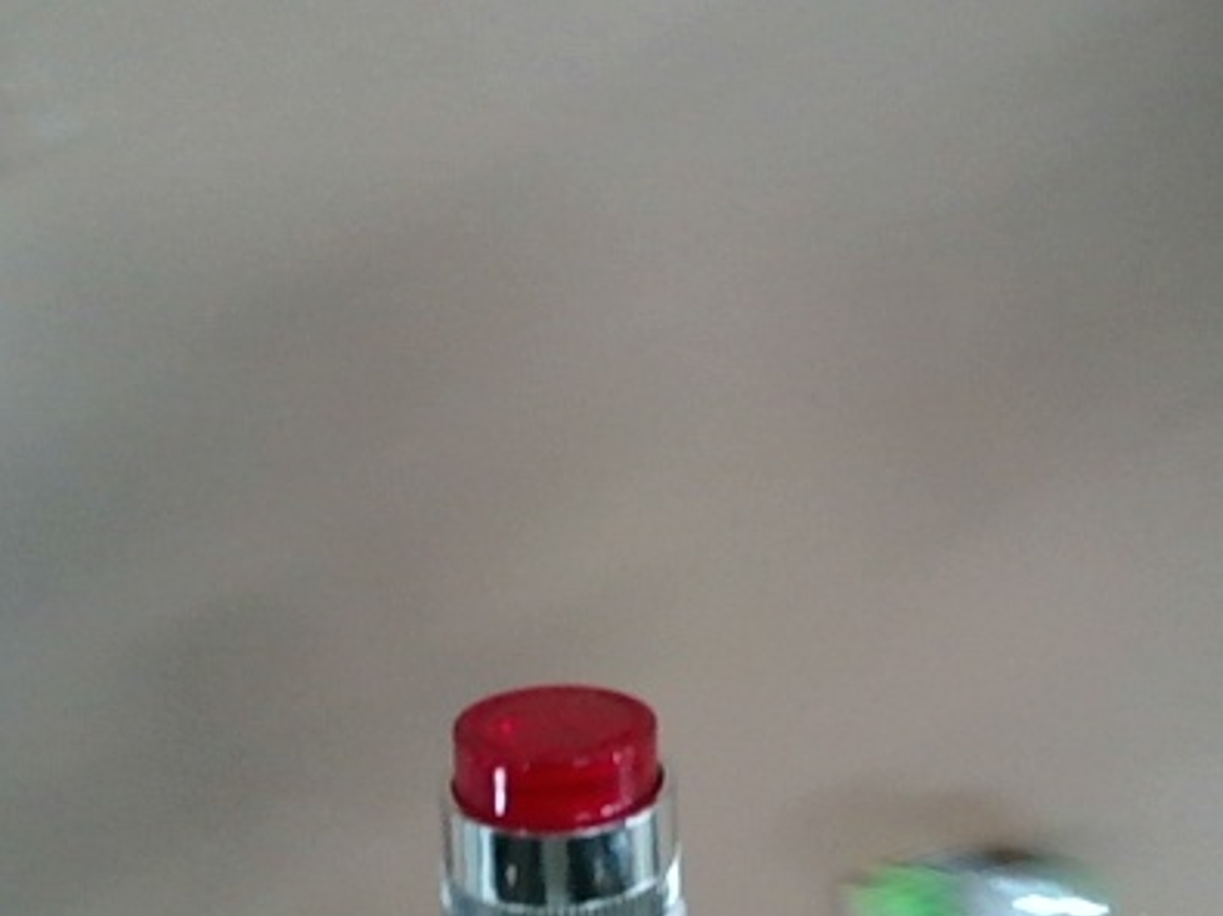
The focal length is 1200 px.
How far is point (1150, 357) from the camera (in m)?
0.323
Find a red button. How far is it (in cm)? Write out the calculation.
Location: (552, 759)
Edges: (456, 761), (657, 761)
Span in pixels = 657 − 456 = 201 px
Physical span ≈ 2.3 cm
Depth = focal length × physical span / span in pixels = 1200 × 2.3 / 201 = 13.7 cm
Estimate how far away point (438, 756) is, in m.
0.347
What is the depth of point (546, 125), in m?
0.278
